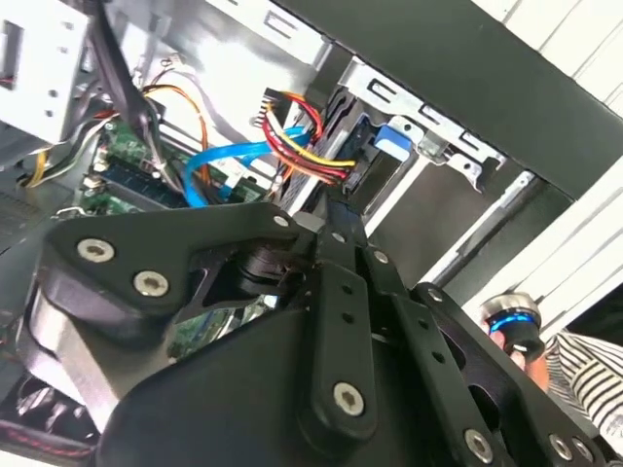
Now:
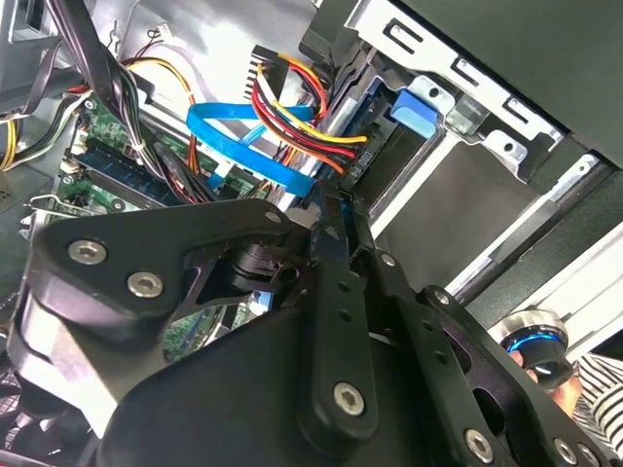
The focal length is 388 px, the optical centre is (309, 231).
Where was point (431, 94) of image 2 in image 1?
[405, 129]
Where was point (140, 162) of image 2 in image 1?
[156, 176]
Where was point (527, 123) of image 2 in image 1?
[478, 150]
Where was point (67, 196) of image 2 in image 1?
[88, 207]
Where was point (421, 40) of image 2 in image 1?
[395, 93]
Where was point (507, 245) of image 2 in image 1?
[470, 242]
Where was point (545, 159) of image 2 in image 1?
[494, 175]
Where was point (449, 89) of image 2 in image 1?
[418, 125]
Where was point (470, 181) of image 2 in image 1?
[445, 186]
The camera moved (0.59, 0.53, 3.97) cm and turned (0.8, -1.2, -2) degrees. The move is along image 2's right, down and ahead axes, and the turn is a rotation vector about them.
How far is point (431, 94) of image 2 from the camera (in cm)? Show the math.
Match in image 1: (405, 129)
Lens distortion: small
With the camera's turn undone = (405, 129) rotated by (-0.8, 1.2, 2) degrees = (417, 138)
Shift in y = 138 - 94 = 44 px
Pixels from centre = 138 - 231 = -93 px
Depth = (focal length * move down - pixels from centre * move ahead) / shift = (388 * 0.53 - (-93) * 3.97) / 44 = (205.64 - (-369.21)) / 44 = 574.85 / 44 = 13.1 cm
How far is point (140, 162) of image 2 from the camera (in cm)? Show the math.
Match in image 1: (156, 176)
Lens distortion: small
With the camera's turn undone = (156, 176) rotated by (-0.8, 1.2, 2) degrees = (167, 177)
Shift in x = 167 - 140 = 27 px
Pixels from centre = 167 - 309 = -142 px
Depth = (focal length * move right - pixels from centre * move ahead) / shift = (388 * 0.59 - (-142) * 3.97) / 27 = (228.92 - (-563.74)) / 27 = 792.66 / 27 = 29.4 cm
